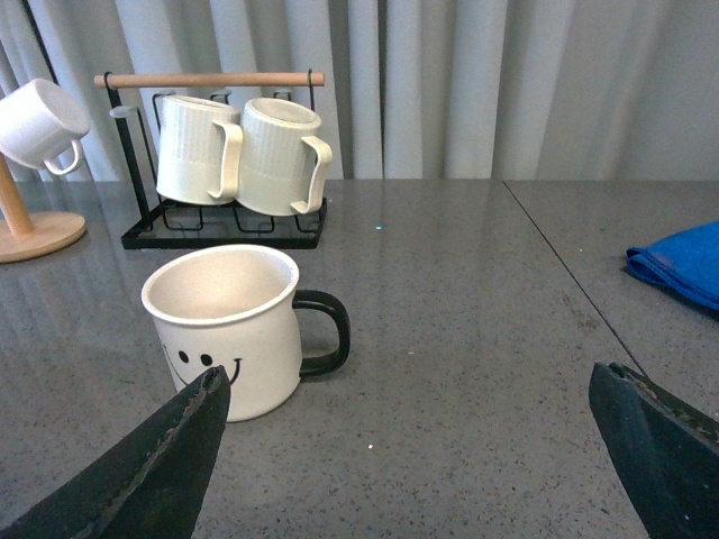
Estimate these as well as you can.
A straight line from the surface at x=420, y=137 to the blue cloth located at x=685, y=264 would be 41.3 cm long.
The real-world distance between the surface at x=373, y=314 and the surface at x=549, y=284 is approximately 17.8 cm.
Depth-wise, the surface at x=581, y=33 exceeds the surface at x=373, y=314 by 22.4 cm.
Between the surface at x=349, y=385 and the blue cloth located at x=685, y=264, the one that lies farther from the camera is the blue cloth located at x=685, y=264.
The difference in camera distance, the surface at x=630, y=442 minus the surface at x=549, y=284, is -34.4 cm.
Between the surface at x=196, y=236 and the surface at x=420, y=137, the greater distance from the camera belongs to the surface at x=420, y=137.
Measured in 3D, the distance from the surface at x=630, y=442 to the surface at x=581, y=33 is 69.4 cm.
